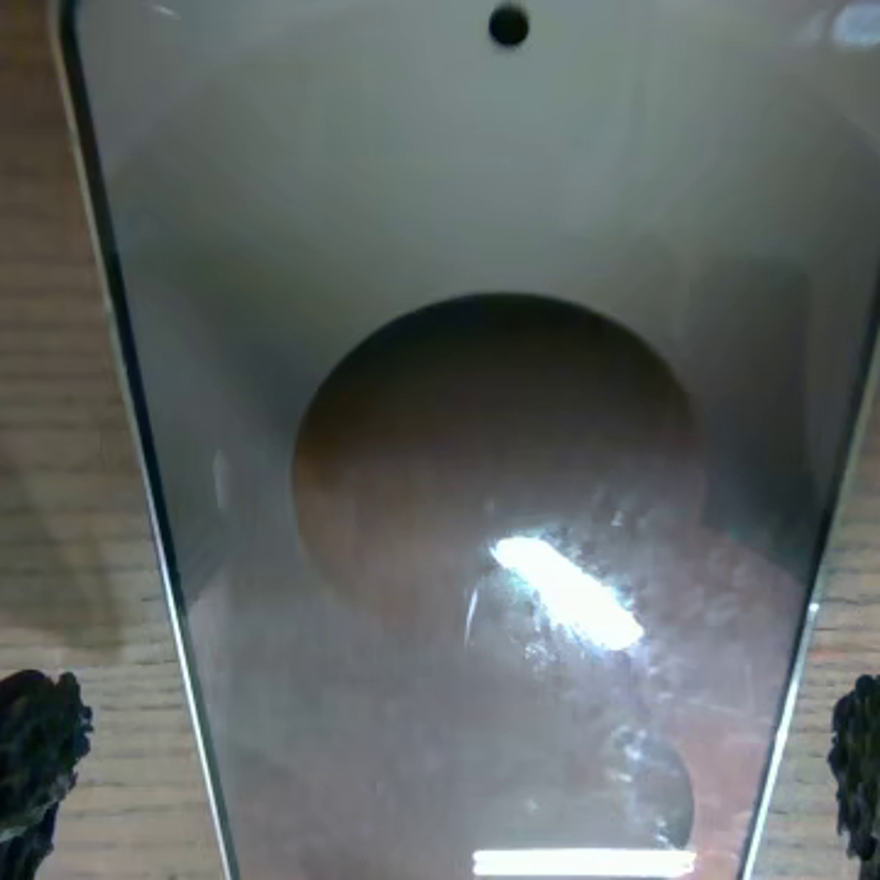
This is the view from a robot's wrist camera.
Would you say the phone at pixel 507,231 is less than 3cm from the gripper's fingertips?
no

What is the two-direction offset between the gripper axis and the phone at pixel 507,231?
0.5cm right / 5.7cm up

